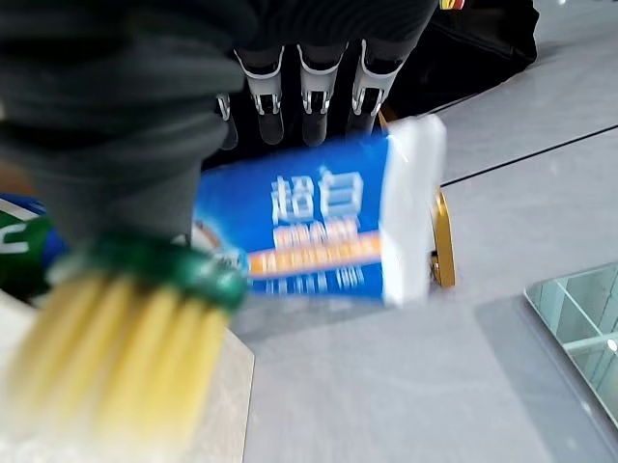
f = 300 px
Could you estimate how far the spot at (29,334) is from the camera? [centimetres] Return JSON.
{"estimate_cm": 8.2}
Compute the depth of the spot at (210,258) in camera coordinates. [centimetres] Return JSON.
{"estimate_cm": 9.3}
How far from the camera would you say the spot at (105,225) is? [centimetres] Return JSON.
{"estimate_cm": 6.4}
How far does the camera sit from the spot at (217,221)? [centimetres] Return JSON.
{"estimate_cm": 13.1}
